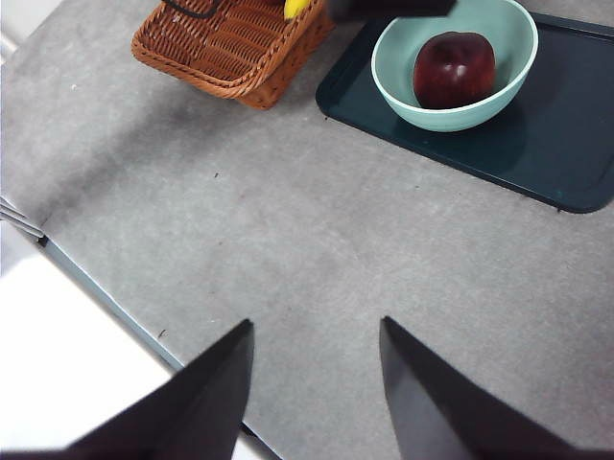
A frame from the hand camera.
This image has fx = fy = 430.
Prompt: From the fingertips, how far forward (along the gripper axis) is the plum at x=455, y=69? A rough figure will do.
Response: 23 centimeters.

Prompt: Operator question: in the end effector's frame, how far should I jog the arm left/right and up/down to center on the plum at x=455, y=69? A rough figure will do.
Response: 10 centimeters right; 7 centimeters up.

